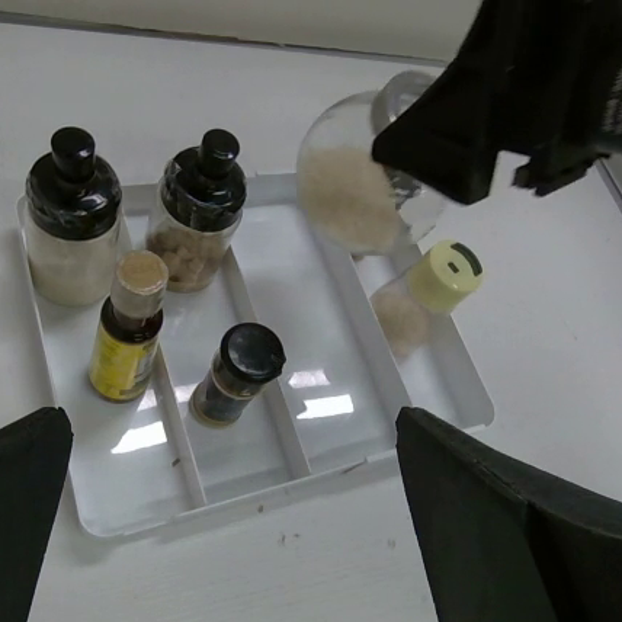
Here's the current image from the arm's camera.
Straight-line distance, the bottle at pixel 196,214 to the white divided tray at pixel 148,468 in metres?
0.18 m.

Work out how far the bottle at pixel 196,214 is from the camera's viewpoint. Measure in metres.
0.38 m.

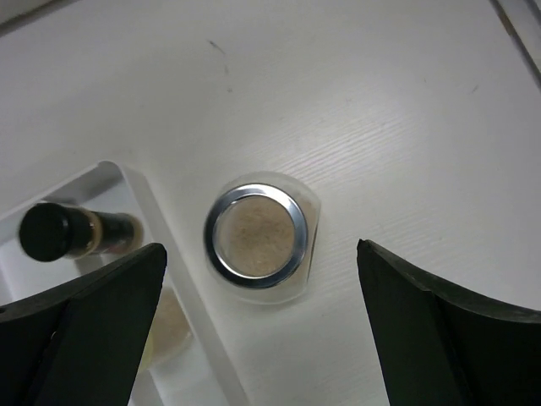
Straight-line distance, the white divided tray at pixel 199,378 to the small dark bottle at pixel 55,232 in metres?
0.18 m.

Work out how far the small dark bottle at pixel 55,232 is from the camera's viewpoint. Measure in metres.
0.22 m.

